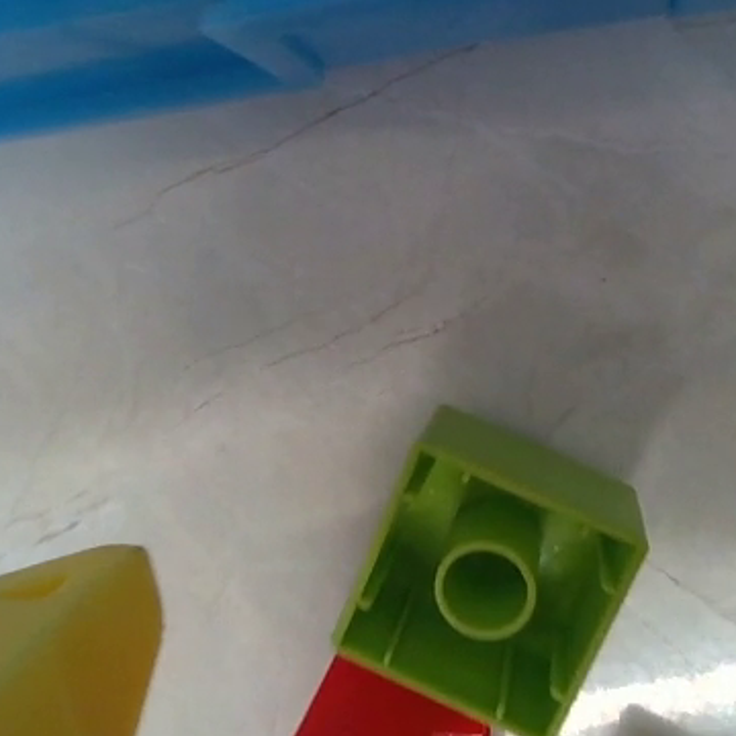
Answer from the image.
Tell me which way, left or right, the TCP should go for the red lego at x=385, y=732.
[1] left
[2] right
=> 1
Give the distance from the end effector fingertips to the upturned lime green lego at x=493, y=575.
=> 19 millimeters
